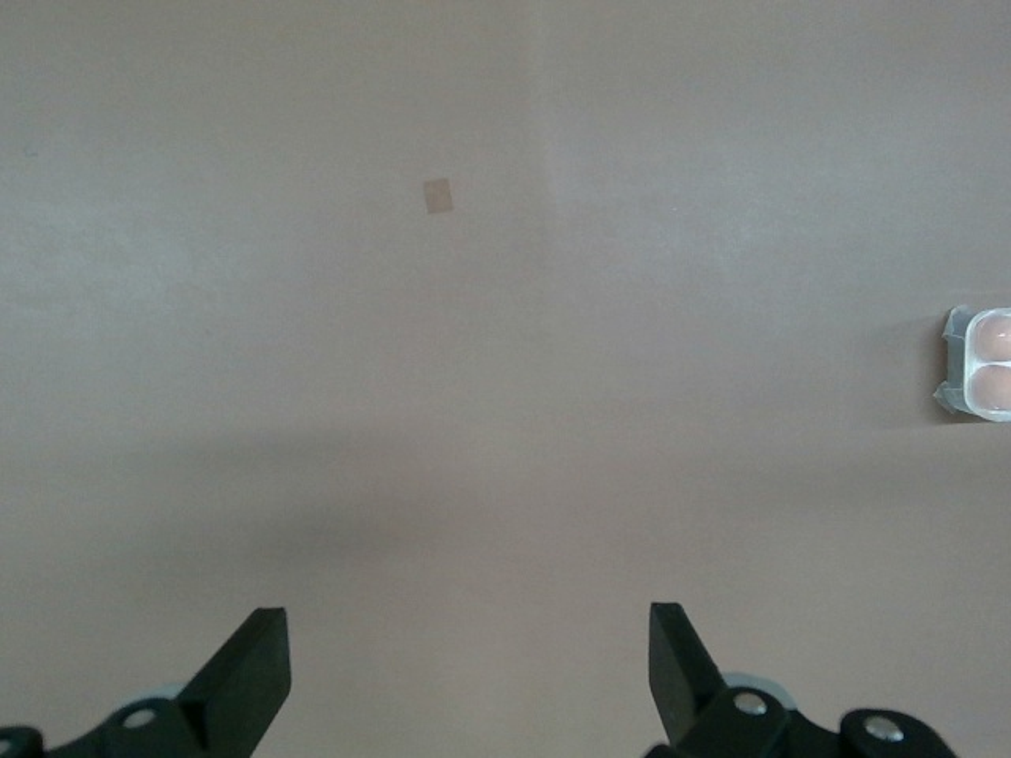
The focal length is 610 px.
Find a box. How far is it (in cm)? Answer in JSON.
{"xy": [980, 365], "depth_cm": 55.2}
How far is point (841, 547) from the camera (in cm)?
60.3
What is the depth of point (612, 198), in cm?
55.7
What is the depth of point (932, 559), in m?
0.606
